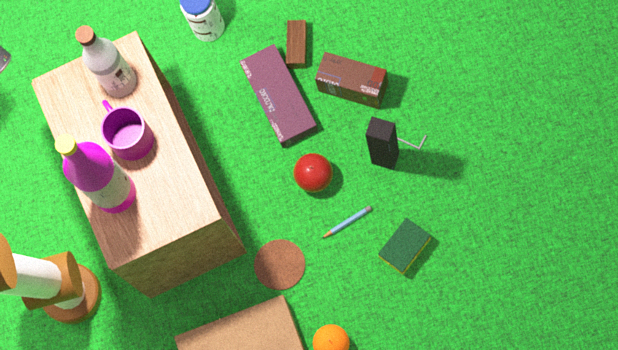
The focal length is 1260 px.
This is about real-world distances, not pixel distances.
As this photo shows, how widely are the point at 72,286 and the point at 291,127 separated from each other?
530 millimetres

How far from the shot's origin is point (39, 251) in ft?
8.258

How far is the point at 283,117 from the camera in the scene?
8.194 ft

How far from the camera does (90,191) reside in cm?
206.5

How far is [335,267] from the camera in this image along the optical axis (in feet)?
8.015

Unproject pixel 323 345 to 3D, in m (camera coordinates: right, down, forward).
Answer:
(0.028, 0.318, 2.344)

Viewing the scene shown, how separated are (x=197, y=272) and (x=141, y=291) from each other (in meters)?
0.119

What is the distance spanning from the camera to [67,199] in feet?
8.332

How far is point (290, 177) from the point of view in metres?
2.501

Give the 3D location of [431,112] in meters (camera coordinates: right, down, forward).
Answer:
(0.244, -0.124, 2.504)

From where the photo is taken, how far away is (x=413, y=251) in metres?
2.403

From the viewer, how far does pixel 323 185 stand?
244.0cm

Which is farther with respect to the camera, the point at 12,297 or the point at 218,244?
the point at 12,297

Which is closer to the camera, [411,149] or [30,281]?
[30,281]

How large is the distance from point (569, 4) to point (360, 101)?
46.6 centimetres

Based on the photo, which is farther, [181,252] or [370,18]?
[370,18]

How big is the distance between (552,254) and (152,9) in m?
0.961
